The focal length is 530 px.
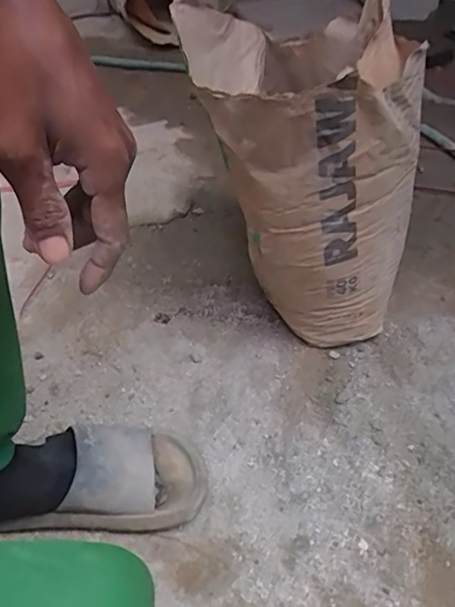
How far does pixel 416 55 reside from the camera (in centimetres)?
61.9

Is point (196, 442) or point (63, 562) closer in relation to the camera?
point (63, 562)

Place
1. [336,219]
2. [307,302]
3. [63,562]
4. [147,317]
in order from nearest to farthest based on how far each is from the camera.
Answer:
[63,562] < [336,219] < [307,302] < [147,317]

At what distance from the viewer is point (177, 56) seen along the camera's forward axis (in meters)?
1.384

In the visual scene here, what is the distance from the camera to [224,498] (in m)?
0.617

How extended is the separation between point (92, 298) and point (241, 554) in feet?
1.418

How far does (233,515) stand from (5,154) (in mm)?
470

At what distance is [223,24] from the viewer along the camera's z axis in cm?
70.1

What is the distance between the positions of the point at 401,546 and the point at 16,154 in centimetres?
55.8

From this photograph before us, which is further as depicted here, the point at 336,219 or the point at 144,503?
the point at 336,219

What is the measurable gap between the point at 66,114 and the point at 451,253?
0.814 metres

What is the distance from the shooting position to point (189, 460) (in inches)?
24.32

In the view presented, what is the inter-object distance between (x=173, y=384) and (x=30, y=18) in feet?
1.684

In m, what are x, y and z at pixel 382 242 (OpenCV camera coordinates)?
(0.202, -0.080, 0.690)

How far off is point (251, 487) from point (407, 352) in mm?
311

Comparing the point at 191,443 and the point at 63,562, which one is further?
the point at 191,443

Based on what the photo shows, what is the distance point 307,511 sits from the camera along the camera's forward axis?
613mm

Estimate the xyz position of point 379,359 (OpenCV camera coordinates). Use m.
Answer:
(0.219, 0.080, 0.765)

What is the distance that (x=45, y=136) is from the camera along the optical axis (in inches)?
11.56

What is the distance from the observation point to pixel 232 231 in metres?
0.887

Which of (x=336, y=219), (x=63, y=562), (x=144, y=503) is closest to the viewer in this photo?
(x=63, y=562)

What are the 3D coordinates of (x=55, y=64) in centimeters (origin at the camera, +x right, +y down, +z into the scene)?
(-9.4, -13.0, 28.9)

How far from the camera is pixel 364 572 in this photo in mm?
572
